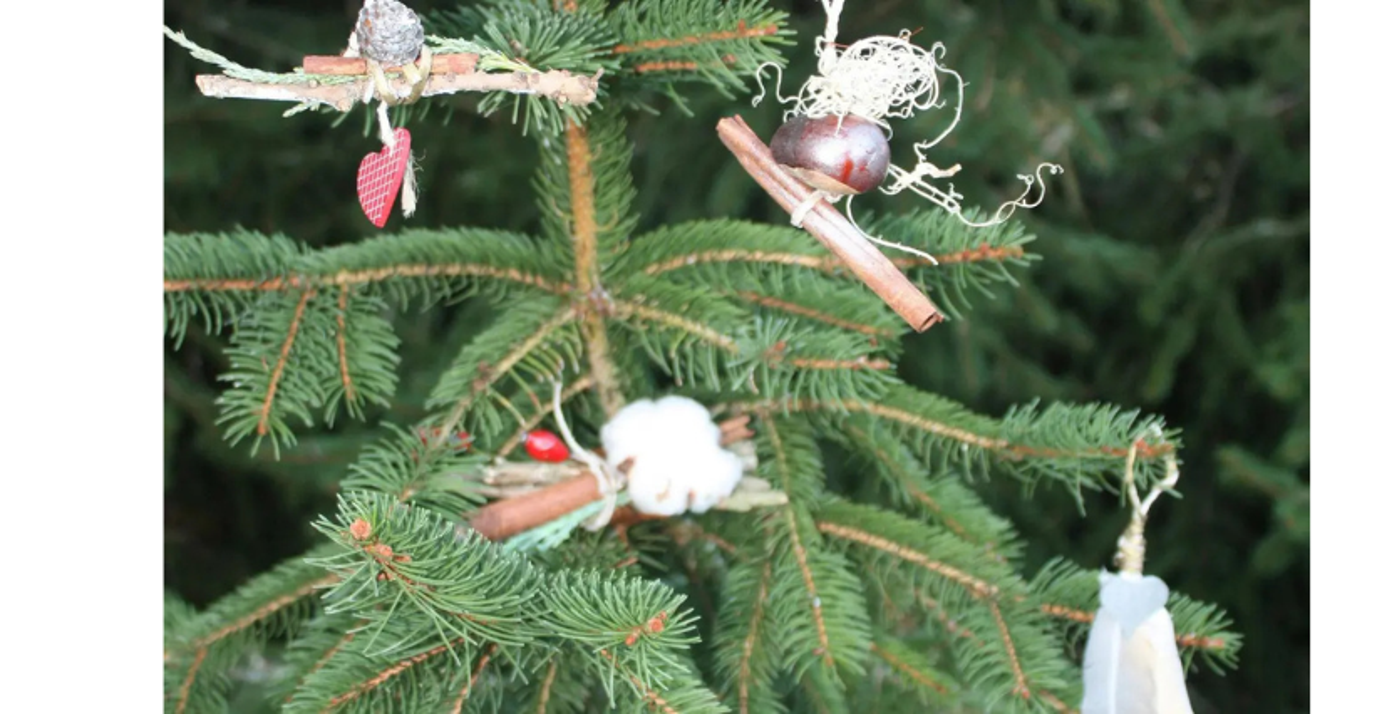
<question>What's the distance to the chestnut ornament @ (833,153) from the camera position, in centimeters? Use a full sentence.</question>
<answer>The chestnut ornament @ (833,153) is at a depth of 47.3 cm.</answer>
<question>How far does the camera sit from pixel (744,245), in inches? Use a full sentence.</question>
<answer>In this image, the depth of pixel (744,245) is roughly 21.0 in.</answer>
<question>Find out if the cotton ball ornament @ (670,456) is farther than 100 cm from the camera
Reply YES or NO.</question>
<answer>NO</answer>
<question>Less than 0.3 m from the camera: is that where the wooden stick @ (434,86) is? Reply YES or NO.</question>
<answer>NO</answer>
